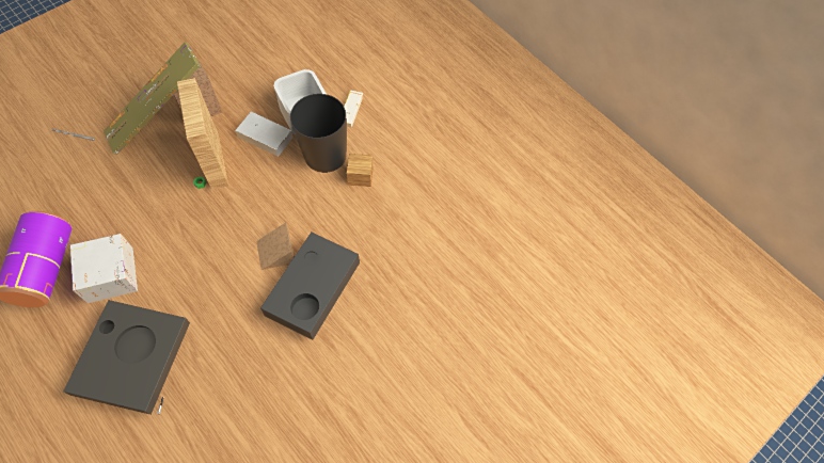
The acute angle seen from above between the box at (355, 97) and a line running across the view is 76°.
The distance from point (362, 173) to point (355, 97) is 169 mm.
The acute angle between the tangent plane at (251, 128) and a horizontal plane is 1°.
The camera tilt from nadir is 28°.
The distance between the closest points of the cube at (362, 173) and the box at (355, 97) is 75 mm.
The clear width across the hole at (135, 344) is 53 mm.
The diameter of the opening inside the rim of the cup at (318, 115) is 80 mm.
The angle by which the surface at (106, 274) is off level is 0°.
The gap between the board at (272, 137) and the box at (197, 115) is 29 mm.
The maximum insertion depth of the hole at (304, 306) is 17 mm.
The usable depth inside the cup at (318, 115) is 98 mm.
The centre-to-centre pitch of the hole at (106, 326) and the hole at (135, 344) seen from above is 49 mm.
